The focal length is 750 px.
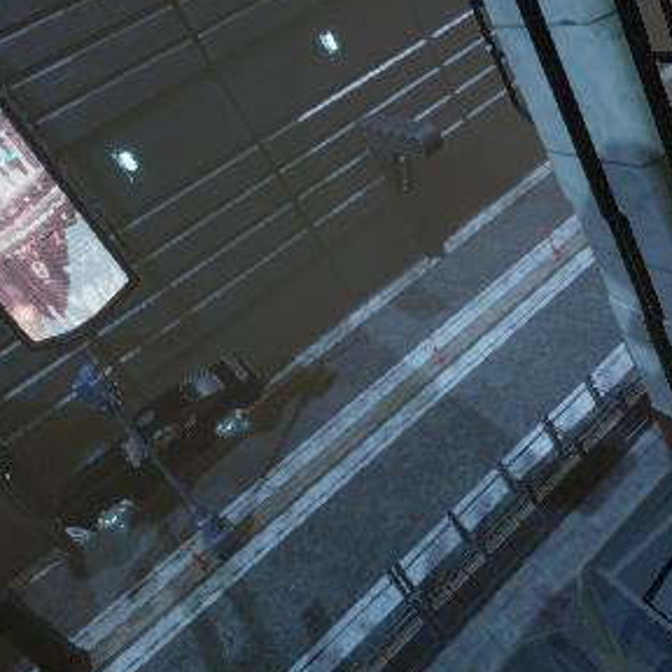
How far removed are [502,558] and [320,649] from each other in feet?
12.1

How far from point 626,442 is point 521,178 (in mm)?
12610

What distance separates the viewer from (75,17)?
1747 centimetres

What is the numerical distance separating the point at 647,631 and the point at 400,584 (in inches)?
265

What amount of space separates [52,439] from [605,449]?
1354cm

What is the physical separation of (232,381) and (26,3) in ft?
32.8

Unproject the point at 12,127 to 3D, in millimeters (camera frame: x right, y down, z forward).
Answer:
(-6994, -4756, 17482)

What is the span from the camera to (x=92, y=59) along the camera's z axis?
1793cm

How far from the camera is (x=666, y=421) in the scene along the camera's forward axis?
42.2 ft

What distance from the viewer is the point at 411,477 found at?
54.9ft

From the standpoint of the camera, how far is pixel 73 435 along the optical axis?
69.4ft

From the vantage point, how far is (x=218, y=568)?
1799 cm

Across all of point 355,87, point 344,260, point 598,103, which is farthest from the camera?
point 344,260

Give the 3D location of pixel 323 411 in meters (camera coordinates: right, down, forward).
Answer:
(-0.18, 1.74, 20.16)

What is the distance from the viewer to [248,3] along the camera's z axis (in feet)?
61.7

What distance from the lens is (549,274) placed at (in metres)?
19.4

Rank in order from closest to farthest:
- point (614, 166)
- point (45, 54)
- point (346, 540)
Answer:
point (614, 166), point (346, 540), point (45, 54)

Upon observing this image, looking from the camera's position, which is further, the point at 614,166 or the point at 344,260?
the point at 344,260

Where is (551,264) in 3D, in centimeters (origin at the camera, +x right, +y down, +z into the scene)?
(586, -192, 1967)

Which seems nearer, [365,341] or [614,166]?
[614,166]

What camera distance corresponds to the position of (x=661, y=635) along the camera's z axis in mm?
7162

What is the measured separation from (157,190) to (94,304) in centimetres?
313

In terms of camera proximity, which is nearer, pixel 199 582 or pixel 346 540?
pixel 346 540
